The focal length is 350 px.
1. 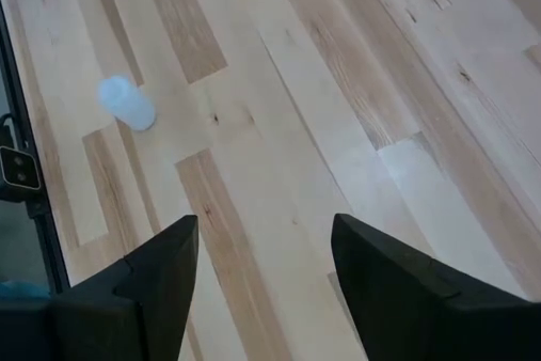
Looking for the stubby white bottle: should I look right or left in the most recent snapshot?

left

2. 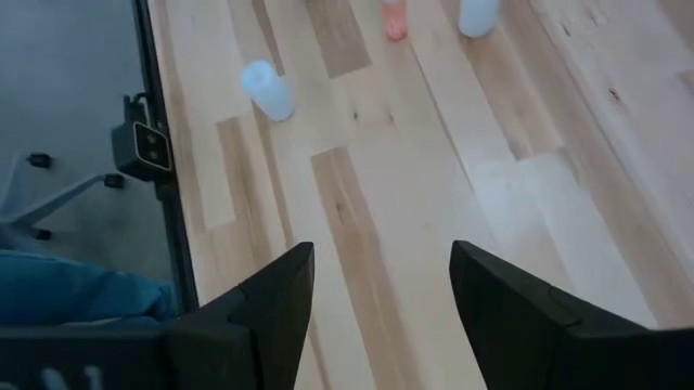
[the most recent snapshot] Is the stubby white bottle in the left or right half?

right

